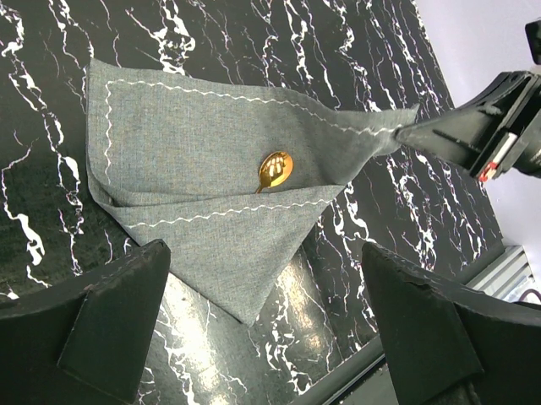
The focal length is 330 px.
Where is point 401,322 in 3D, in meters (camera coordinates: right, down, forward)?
(0.043, 0.038, 0.107)

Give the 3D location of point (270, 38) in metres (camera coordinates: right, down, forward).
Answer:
(-0.001, -0.264, 0.516)

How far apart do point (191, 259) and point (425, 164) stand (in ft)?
1.626

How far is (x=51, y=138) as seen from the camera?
1.140 ft

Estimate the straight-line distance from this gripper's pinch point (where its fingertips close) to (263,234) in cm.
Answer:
28.6

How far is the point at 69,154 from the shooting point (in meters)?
0.353

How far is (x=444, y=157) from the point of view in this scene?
0.335m

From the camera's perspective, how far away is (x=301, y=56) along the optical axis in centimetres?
54.0

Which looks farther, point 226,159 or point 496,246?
point 496,246

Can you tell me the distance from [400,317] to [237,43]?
18.74 inches

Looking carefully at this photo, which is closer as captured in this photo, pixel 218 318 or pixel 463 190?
pixel 218 318

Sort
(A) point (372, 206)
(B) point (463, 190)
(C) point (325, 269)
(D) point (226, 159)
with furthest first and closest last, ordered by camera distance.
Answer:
(B) point (463, 190) > (A) point (372, 206) > (C) point (325, 269) > (D) point (226, 159)

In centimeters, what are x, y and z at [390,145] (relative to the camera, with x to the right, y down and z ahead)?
(12.7, -6.4, 35.0)

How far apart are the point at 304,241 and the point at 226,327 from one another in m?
0.161

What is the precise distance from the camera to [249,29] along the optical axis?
499 millimetres

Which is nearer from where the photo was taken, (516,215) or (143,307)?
(143,307)

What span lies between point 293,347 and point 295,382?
4.5 cm

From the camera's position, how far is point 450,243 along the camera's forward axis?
642 mm

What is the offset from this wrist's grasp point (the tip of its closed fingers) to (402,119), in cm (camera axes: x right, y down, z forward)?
(13.6, -10.8, 18.7)

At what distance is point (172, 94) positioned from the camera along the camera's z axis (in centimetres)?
41.6

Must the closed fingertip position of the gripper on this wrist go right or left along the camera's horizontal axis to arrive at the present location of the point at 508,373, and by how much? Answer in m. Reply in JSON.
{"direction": "right", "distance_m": 0.047}

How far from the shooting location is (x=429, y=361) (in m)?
0.089

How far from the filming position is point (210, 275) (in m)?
0.391

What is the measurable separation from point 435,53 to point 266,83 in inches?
18.82

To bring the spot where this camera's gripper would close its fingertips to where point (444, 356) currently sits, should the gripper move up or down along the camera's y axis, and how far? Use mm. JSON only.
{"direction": "down", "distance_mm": 19}

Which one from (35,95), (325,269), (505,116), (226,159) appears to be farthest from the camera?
(325,269)

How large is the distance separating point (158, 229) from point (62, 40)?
24.2 centimetres
